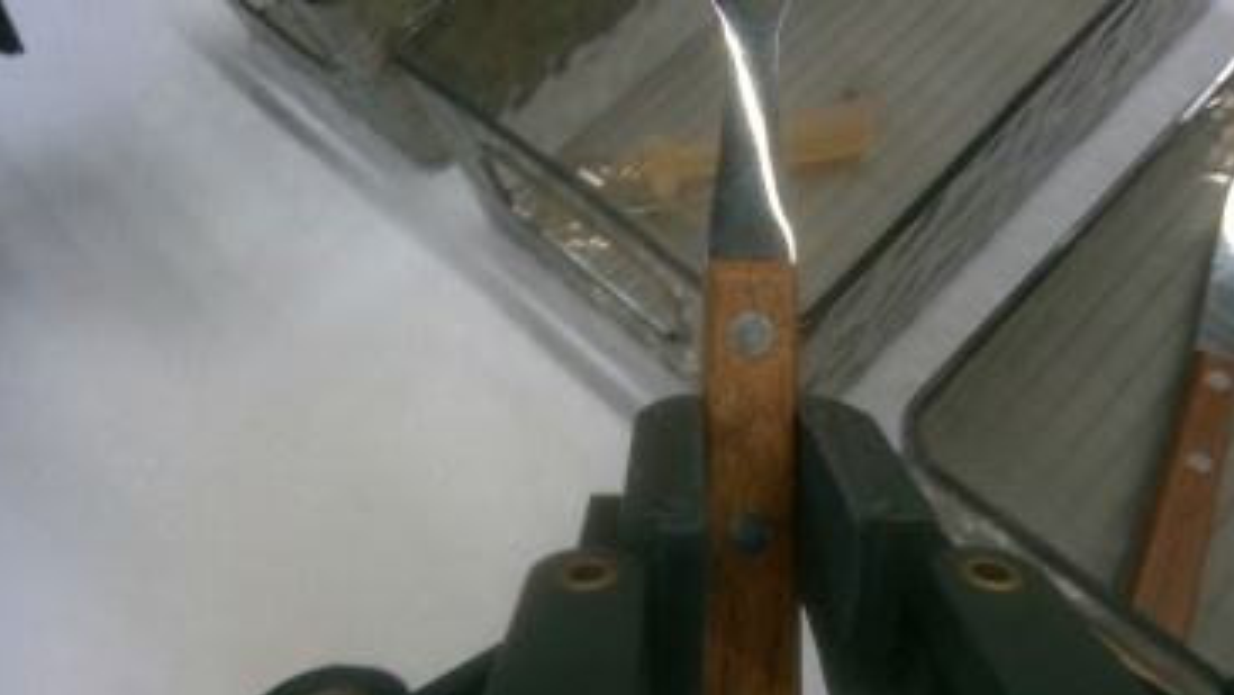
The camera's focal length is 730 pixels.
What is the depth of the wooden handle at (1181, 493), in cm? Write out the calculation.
Real size ≈ 1.5 cm
Edge pixels: (1161, 488), (1217, 502)
Size in pixels = √((1217 - 1161)² + (502 - 488)²) = 58 px
Distance from the camera = focal length · real size / size in pixels = 730 · 1.5 / 58 = 18.9 cm
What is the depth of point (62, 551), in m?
0.240
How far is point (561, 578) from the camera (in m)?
0.069
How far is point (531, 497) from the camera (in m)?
0.229
